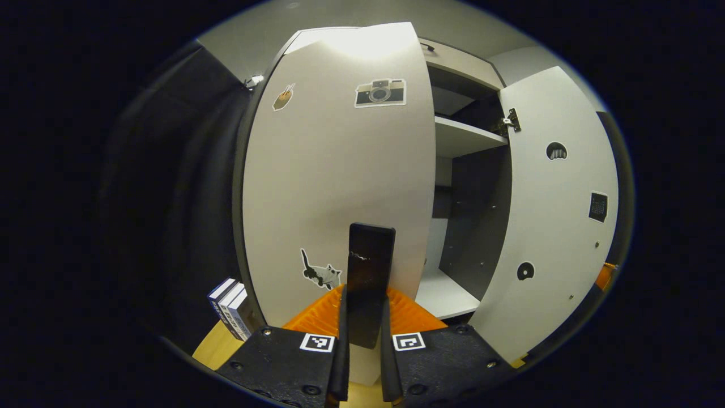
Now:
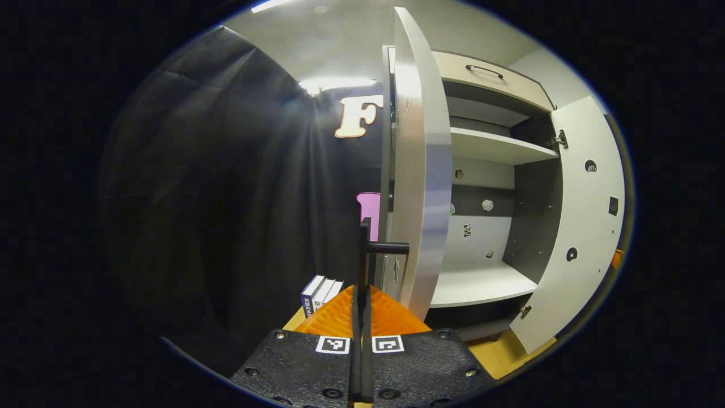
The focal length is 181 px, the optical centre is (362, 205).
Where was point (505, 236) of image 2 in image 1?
[441, 240]
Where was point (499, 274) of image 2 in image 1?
[435, 286]
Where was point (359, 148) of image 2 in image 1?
hidden
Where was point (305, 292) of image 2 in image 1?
[211, 295]
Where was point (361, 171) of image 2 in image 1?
hidden
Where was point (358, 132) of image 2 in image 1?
hidden
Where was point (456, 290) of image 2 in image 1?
hidden
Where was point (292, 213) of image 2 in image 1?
[214, 210]
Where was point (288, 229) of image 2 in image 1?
[209, 226]
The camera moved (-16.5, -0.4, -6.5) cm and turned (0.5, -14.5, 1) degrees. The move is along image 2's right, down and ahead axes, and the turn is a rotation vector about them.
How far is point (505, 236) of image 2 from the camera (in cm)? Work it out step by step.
Same point in image 1: (441, 240)
Lens distortion: too large to triangulate
Estimated depth ~ 55.6 cm
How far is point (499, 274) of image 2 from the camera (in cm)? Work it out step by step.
Same point in image 1: (435, 286)
Lens distortion: too large to triangulate
Estimated depth ~ 45.8 cm
